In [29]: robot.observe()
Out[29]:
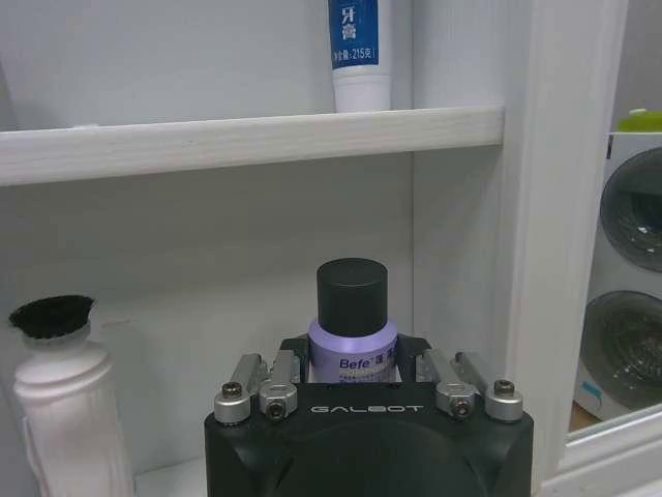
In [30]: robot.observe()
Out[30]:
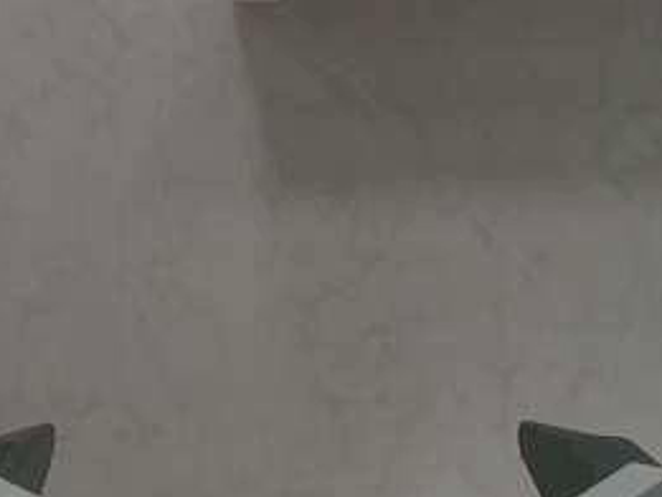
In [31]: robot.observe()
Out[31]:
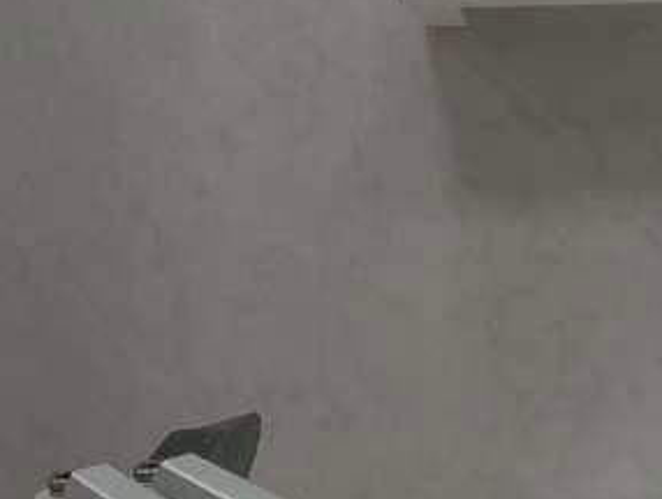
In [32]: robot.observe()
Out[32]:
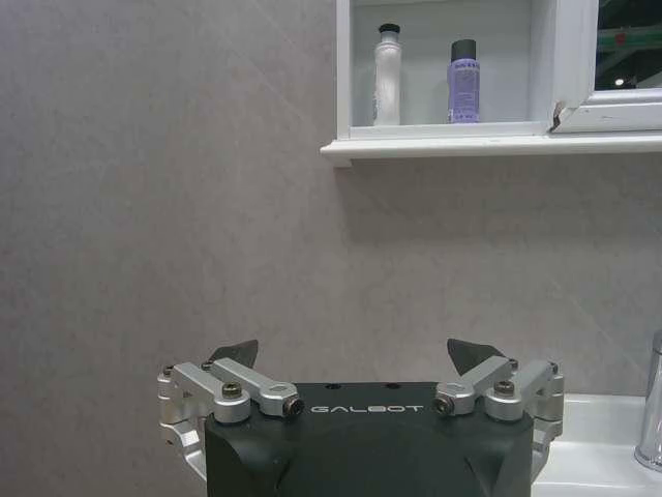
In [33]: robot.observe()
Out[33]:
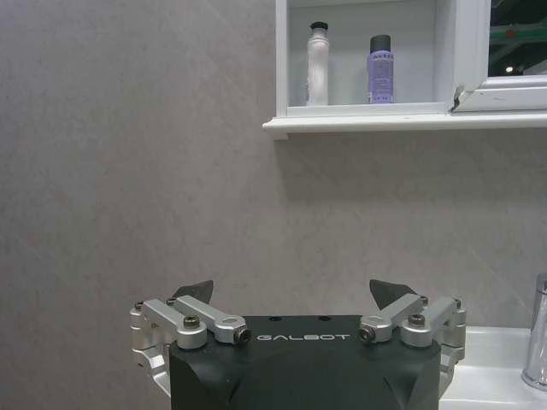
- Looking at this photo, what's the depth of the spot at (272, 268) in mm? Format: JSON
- {"estimate_mm": 682}
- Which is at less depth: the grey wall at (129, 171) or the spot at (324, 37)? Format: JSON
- {"estimate": "spot at (324, 37)"}
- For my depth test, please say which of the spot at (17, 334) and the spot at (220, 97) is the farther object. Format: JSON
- {"estimate": "spot at (17, 334)"}
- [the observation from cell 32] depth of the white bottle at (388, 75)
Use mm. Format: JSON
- {"estimate_mm": 567}
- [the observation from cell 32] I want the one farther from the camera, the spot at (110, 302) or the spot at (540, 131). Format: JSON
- {"estimate": "spot at (110, 302)"}
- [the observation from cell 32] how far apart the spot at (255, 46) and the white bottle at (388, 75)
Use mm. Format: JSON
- {"estimate_mm": 240}
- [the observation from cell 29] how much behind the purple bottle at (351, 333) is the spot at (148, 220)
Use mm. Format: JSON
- {"estimate_mm": 49}
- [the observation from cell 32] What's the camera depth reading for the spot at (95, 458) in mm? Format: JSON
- {"estimate_mm": 767}
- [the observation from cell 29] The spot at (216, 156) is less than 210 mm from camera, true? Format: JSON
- {"estimate": true}
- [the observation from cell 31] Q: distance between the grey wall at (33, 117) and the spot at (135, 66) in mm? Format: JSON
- {"estimate_mm": 92}
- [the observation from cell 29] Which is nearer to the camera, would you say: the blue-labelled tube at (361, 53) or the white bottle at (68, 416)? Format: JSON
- {"estimate": "white bottle"}
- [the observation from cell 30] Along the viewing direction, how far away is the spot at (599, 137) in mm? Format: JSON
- {"estimate_mm": 652}
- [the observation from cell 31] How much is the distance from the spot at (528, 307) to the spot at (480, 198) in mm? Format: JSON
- {"estimate_mm": 87}
